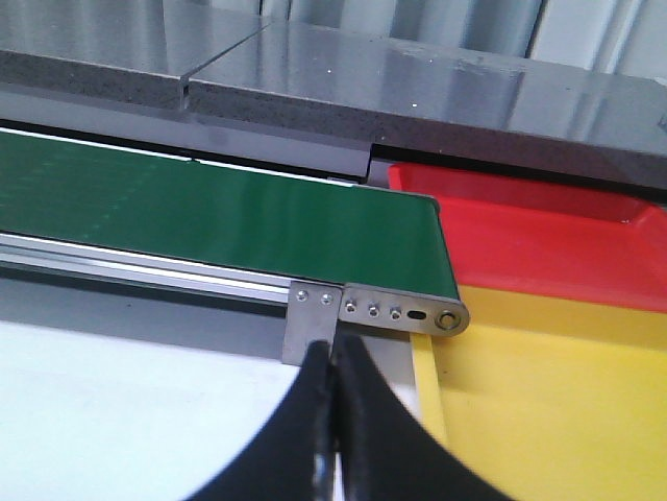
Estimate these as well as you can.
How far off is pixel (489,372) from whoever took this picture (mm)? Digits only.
368

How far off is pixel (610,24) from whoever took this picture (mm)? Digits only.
1140

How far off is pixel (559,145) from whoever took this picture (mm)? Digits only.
582

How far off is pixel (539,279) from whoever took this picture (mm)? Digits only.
496

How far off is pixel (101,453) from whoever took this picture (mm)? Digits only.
276

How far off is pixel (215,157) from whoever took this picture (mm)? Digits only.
644

